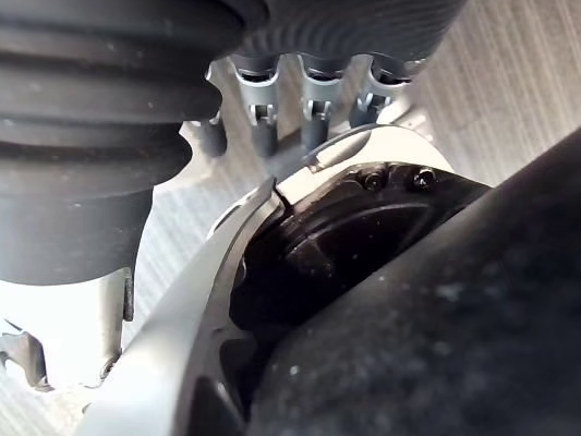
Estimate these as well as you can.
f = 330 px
Which of these two is further from the camera: the point at (5,247), the point at (196,322)? Reply in plain English.

the point at (5,247)

Depth of the point at (507,131) from the viewer? Reply in plain English.

Estimated at 20.0 inches.

What's the as-the-crow-flies distance from the point at (447,104) to the point at (196,322)? Reply in plain English.

Around 21.6 inches.

Which one is more in the foreground, the point at (19,297) or the point at (447,104)? Reply in plain English.

The point at (19,297), by the look of it.

What distance is the point at (353,330) from the camera at? Reply in plain English.

Approximately 2.3 inches.

The point at (181,107) — depth? Reply in plain English.

It's 2.2 inches away.

Can you measure the point at (507,131) to the point at (19,297)? Reply in plain English.

About 23.7 inches, straight-line.

